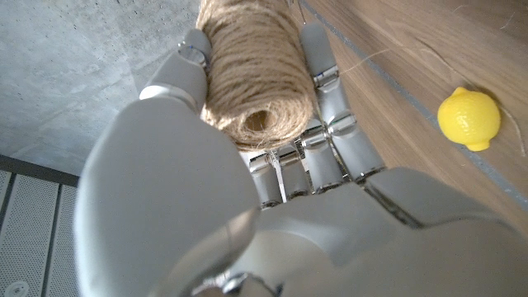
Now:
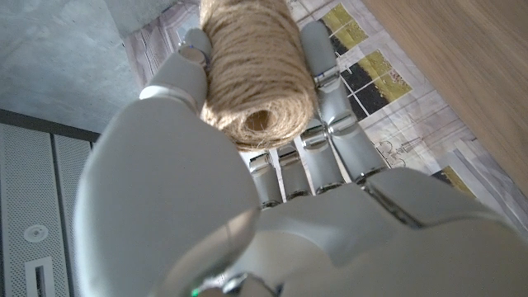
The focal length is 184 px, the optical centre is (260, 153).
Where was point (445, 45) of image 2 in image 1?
[399, 159]
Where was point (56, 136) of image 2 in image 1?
[64, 186]
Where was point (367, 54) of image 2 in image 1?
hidden
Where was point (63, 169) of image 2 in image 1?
[61, 220]
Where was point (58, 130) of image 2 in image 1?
[68, 181]
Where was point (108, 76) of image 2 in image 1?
hidden
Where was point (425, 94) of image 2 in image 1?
hidden
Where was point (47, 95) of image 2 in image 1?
[68, 150]
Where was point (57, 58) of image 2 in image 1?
[86, 124]
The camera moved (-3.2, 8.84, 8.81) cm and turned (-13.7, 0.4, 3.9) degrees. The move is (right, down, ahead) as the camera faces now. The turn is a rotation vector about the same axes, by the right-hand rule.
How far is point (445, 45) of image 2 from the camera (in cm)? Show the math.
In image 1: (399, 159)
Lens distortion: small, but non-square pixels can throw off triangulation
Estimated depth ≈ 40.7 cm
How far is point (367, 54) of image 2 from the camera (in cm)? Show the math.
In image 1: hidden, so can't triangulate
Estimated depth ≈ 53.9 cm
